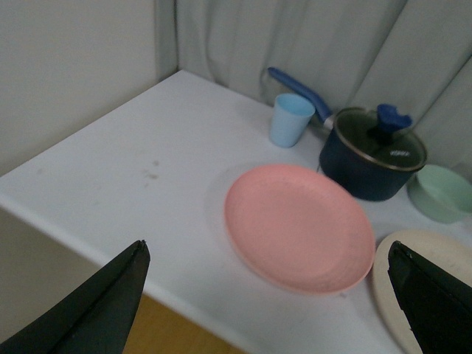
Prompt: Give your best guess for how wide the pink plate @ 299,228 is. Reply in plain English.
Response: The estimated width of the pink plate @ 299,228 is 23cm.

